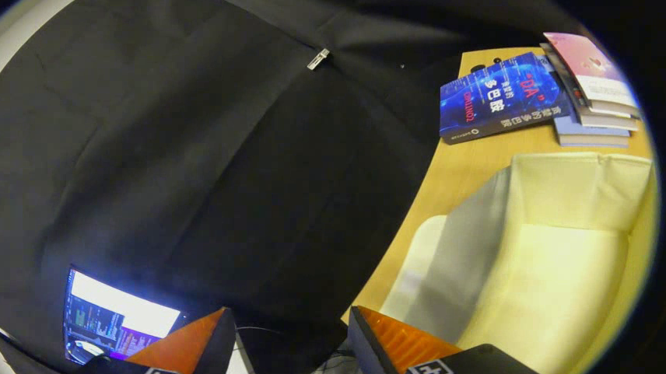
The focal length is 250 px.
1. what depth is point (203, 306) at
64.4 centimetres
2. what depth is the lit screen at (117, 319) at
36.4 centimetres
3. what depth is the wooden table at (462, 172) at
46.1 centimetres
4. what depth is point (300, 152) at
80.5 centimetres
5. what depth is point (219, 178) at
69.8 centimetres
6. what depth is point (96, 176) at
52.7 centimetres
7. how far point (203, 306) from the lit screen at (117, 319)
30.9 centimetres
